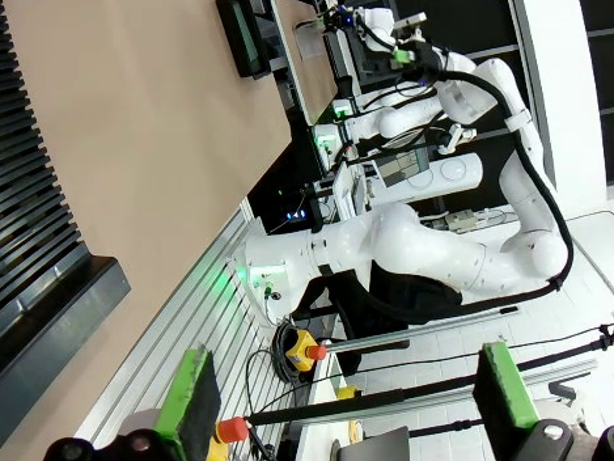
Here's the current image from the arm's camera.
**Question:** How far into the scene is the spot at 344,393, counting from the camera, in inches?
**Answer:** Around 54.1in.

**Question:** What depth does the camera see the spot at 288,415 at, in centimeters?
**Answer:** Around 76.4cm.

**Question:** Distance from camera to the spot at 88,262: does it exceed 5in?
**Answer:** Yep.

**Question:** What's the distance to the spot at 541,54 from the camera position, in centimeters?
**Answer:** Around 416.8cm.

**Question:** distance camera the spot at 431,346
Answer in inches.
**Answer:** Around 147.9in.

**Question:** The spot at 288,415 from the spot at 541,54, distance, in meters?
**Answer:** Around 4.664m.

